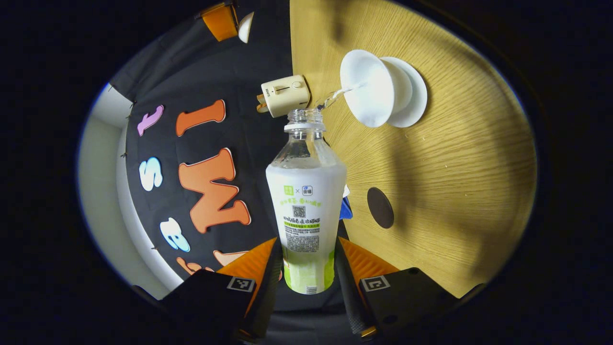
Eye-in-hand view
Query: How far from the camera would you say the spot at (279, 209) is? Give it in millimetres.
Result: 105
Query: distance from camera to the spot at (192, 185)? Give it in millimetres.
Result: 569
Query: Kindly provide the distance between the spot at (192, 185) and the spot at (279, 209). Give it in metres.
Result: 0.689
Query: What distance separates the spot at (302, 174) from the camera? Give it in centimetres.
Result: 9.0
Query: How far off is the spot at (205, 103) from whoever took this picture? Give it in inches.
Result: 19.0
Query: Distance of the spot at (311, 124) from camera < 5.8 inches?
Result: yes
